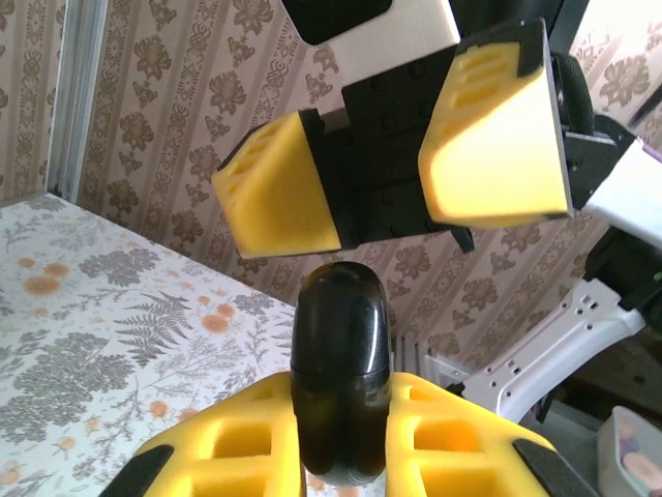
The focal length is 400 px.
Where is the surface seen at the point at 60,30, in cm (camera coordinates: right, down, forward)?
(-44.5, -35.5, 64.8)

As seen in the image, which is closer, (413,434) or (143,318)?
(413,434)

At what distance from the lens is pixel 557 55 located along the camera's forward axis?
0.213 m

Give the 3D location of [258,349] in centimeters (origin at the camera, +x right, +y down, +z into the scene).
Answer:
(-11.7, 15.3, 61.5)

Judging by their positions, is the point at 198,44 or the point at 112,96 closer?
the point at 198,44

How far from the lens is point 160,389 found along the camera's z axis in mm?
487

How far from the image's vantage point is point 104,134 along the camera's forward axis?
2.454ft

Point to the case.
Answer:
(341, 347)

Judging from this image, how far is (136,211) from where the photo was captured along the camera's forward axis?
0.801 meters

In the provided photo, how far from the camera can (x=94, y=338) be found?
51.0cm

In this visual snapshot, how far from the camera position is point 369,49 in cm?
16.2

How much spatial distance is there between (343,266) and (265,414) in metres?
0.033

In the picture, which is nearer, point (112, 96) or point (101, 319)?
point (101, 319)

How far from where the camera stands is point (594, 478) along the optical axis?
2.195ft

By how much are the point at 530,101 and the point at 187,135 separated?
0.728m

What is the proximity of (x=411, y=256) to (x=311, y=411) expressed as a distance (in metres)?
0.687

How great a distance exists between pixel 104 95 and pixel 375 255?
1.874 feet

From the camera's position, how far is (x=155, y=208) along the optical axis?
791 mm
